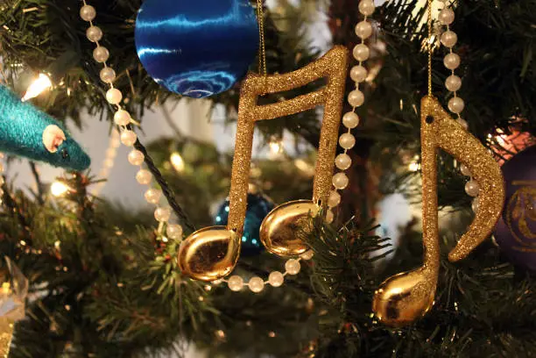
<question>Determine whether the small teal ornament at <250, 222> or the gold note head at <405, 297> is closer to the camera.</question>
<answer>The gold note head</answer>
<question>Is the small teal ornament at <250, 222>'s width under 2.7 in? (yes/no)</question>
<answer>Yes</answer>
<question>Can u tell how long the gold glitter music note ornament at <286, 216> is</question>
<answer>5.3 in</answer>
<question>Before I go further, how long is the gold note head at <405, 297>?</question>
<answer>1.4 in</answer>
